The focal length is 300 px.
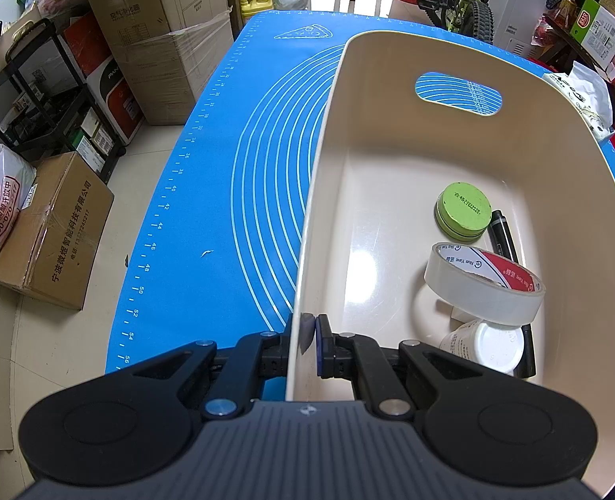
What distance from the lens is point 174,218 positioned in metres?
0.242

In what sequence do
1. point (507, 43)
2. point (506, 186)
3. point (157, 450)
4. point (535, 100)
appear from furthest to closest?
point (507, 43) → point (506, 186) → point (535, 100) → point (157, 450)

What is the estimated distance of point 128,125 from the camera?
86.1cm

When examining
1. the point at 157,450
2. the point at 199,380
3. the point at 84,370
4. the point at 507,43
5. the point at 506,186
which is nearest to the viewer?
the point at 157,450

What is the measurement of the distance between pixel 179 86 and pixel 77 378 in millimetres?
920

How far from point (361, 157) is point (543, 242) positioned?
0.188m

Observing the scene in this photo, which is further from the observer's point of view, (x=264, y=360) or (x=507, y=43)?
(x=507, y=43)

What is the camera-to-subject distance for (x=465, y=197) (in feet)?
0.728

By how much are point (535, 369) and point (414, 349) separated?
18.3cm

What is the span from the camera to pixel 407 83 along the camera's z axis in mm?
203

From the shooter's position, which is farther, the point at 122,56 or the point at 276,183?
the point at 122,56

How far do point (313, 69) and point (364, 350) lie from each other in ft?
1.153

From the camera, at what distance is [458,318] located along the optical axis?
196mm

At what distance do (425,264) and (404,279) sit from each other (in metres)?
0.023

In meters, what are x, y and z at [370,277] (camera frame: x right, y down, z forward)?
(0.047, 0.020, 0.217)

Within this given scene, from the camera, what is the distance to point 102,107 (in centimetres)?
70.9

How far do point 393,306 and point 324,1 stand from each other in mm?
1993

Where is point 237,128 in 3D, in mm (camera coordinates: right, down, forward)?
(-73, -126, 284)

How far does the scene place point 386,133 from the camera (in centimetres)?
24.7

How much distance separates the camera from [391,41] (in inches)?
6.75

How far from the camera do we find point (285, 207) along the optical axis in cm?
24.4

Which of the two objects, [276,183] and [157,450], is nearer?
[157,450]

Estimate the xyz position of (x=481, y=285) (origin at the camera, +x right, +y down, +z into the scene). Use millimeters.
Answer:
(93, 19, 138)
